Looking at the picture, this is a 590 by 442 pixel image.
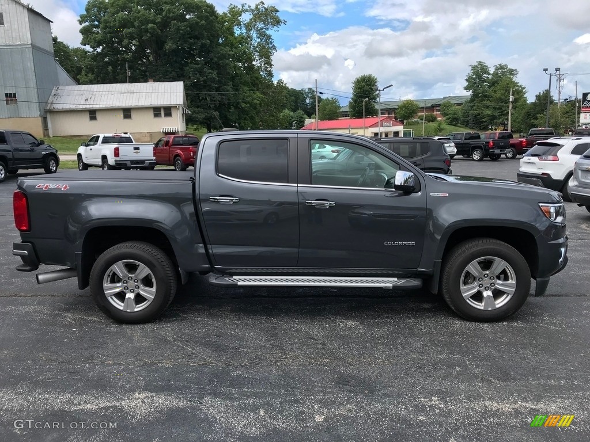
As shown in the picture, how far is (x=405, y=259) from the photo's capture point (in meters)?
4.38

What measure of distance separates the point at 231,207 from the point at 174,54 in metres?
48.9

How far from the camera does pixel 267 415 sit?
302 centimetres

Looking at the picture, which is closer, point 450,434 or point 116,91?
point 450,434

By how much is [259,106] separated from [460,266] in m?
55.5

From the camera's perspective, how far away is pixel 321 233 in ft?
14.2

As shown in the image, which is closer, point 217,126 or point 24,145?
point 24,145

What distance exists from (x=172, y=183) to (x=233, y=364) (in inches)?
71.3

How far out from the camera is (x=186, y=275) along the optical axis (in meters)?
4.71

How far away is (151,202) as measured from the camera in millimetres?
4328

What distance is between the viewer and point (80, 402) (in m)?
3.18

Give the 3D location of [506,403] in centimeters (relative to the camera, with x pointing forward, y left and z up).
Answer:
(312, -144, -124)

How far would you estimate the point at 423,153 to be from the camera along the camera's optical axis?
13883 mm

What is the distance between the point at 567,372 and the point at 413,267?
148cm

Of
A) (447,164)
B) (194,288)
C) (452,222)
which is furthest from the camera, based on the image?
(447,164)

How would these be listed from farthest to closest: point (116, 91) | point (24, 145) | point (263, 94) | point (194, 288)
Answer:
point (263, 94), point (116, 91), point (24, 145), point (194, 288)

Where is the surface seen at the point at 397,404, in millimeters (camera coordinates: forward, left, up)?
(3115, -697, -1248)

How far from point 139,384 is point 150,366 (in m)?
0.27

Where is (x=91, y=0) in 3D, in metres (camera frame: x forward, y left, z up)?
(47.81, 21.20, 23.00)

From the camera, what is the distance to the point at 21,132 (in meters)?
18.2

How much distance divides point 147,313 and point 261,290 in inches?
59.7

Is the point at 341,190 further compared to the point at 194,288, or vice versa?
the point at 194,288

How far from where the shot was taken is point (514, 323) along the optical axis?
4461mm
